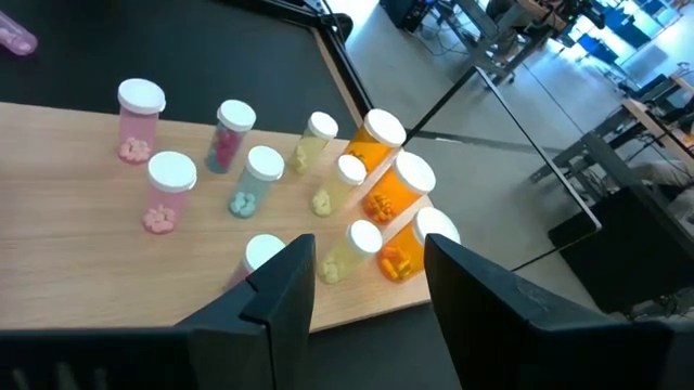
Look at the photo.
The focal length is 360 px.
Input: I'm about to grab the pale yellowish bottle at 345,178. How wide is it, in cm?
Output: About 2.3 centimetres.
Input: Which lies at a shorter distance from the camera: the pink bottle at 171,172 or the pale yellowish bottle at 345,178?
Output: The pink bottle.
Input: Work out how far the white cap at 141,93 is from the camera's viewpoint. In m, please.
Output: About 0.228 metres.
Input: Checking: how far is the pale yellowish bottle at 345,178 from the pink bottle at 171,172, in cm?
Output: About 12.9 centimetres.
